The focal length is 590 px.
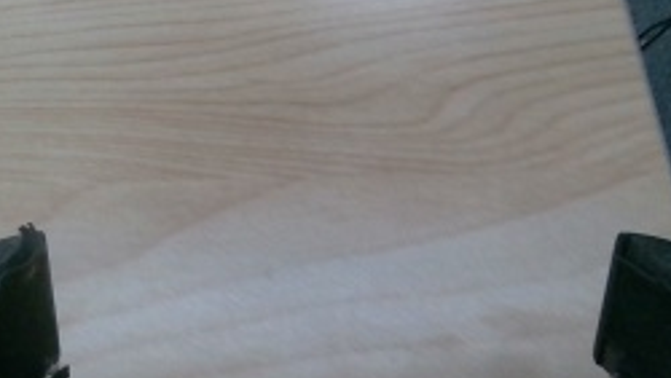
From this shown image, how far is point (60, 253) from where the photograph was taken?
0.139 meters

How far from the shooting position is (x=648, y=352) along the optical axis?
0.281ft

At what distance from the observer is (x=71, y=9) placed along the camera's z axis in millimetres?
175

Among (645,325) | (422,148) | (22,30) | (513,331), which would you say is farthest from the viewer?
(22,30)

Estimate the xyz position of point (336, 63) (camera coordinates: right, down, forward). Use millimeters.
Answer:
(0, -34, 163)

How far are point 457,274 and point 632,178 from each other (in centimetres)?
4.8

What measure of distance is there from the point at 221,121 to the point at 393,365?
77 millimetres

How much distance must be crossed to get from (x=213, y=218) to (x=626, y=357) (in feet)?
0.303

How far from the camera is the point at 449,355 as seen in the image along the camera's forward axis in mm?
127

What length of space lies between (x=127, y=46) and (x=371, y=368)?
0.114m

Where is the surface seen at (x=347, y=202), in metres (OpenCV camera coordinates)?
(0.003, 0.003, 0.144)

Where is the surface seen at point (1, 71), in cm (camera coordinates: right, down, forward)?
(-9.9, -3.5, 16.6)

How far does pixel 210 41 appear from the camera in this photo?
0.168m

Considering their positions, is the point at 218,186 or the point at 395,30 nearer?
the point at 218,186

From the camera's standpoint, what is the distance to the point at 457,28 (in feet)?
0.547

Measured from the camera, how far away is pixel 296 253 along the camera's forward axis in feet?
0.453

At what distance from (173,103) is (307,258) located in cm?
5.9

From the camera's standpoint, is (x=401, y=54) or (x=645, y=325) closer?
(x=645, y=325)

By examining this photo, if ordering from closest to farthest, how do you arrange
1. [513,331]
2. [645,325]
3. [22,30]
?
[645,325], [513,331], [22,30]

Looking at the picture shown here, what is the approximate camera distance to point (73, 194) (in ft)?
0.481

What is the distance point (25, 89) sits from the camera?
0.532 feet

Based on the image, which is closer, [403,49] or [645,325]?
[645,325]

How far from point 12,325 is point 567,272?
113 mm
